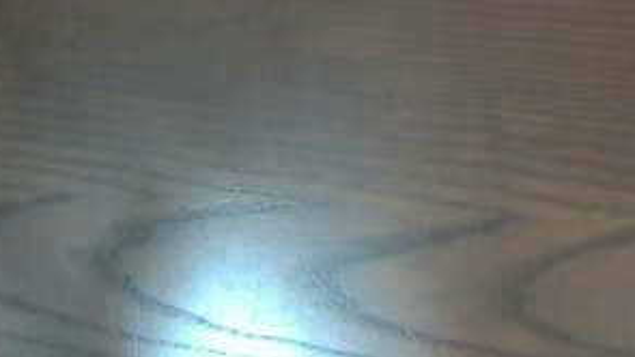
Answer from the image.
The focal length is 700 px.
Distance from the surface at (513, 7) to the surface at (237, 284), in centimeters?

18.2 centimeters

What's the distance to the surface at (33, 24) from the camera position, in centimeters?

30.7 centimeters

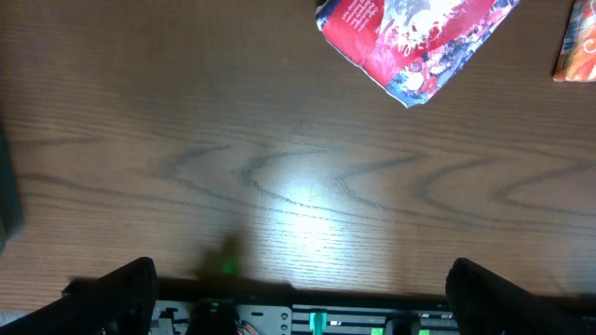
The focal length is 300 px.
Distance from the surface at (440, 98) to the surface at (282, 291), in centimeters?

31.1 centimeters

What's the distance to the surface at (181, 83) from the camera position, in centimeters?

32.0 centimeters

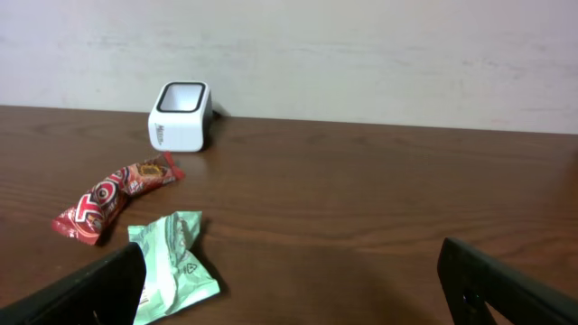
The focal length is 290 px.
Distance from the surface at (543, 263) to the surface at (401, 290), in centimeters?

15.6 centimeters

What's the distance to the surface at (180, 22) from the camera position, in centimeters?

52.5 centimeters

